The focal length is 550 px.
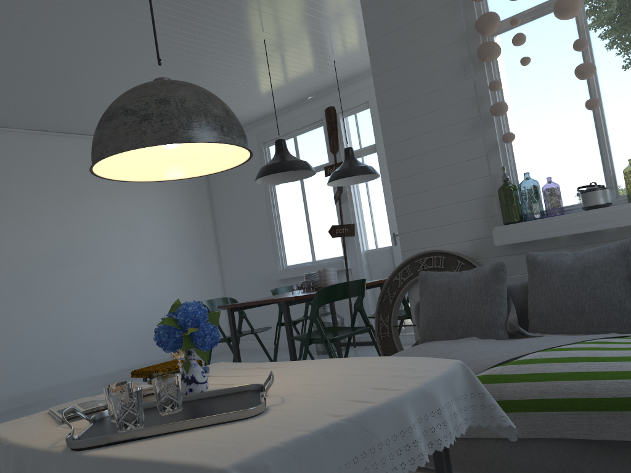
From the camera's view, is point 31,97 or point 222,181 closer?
point 31,97

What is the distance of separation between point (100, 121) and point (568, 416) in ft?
7.21

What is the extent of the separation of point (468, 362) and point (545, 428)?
1.78 feet

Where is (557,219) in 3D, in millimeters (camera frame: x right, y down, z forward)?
(1566, -174, 3529)

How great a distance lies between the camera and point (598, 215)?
337 cm

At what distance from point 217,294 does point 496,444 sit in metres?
7.51

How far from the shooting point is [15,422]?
2062mm

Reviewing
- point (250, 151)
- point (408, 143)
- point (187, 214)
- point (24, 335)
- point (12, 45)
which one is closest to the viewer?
point (250, 151)

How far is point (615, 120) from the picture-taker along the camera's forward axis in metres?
3.48

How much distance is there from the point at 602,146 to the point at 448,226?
3.90 ft

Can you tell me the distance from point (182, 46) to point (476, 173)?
11.4 ft

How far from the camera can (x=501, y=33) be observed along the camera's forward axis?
392 centimetres

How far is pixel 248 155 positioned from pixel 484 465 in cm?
180

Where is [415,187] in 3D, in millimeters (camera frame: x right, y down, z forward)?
(803, -472, 4382)

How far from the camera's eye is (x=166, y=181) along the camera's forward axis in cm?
915

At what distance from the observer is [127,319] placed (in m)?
8.26

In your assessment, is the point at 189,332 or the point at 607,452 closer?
the point at 189,332

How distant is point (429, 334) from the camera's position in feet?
11.8

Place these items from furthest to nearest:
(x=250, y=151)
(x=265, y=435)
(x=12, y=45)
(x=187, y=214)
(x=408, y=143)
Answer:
(x=187, y=214) > (x=12, y=45) > (x=408, y=143) > (x=250, y=151) > (x=265, y=435)

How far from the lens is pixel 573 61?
362 cm

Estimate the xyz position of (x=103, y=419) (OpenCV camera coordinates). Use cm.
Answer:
(-72, 58, 185)

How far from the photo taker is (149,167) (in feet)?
7.59

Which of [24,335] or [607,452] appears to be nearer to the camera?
[607,452]
